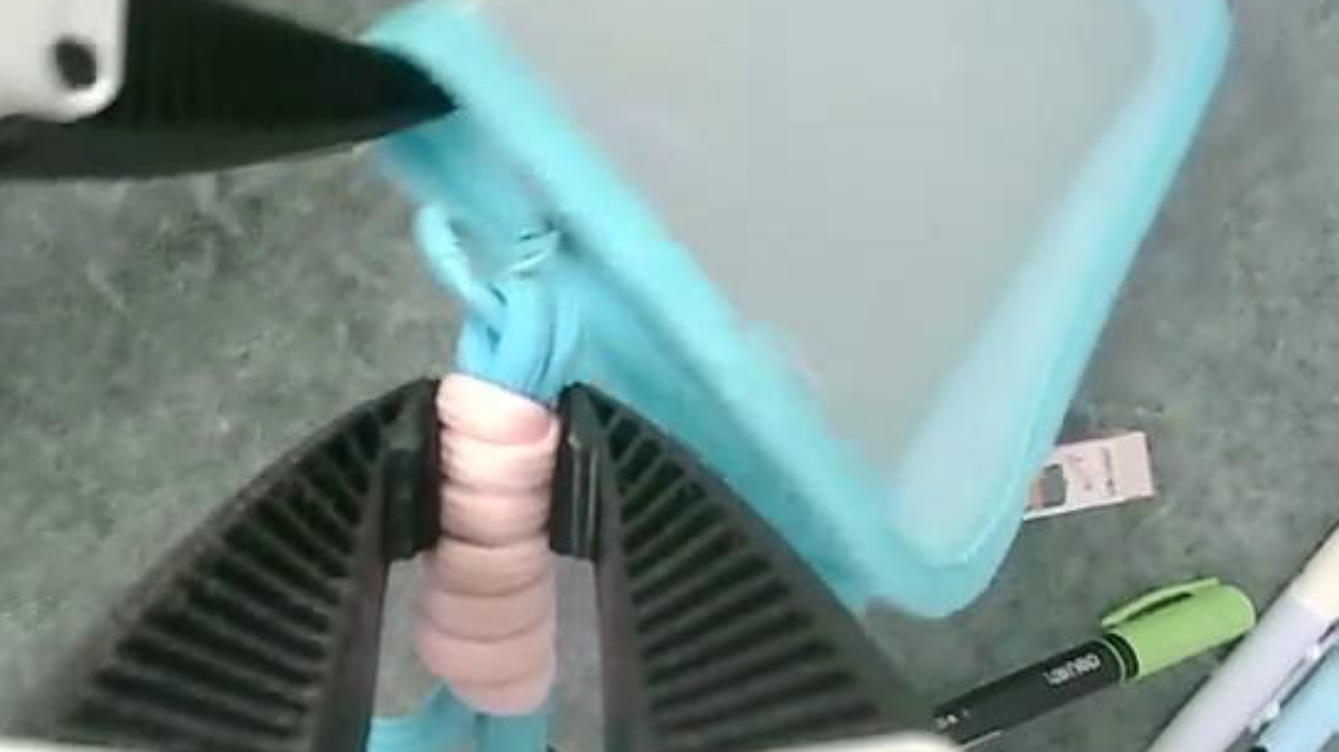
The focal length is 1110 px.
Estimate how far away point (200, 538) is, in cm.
9.8
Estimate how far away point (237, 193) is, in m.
0.252
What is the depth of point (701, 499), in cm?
11.2
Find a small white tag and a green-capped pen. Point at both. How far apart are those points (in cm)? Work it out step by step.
Small white tag: pixel (1093, 474), depth ≈ 26.4 cm
Green-capped pen: pixel (1145, 625), depth ≈ 26.8 cm
Difference across the image ≈ 3.9 cm
Depth difference = 26.8 − 26.4 = 0.4 cm
Total distance = √(difference across the image² + depth difference²) = √(3.9² + 0.4²) = 3.9 cm
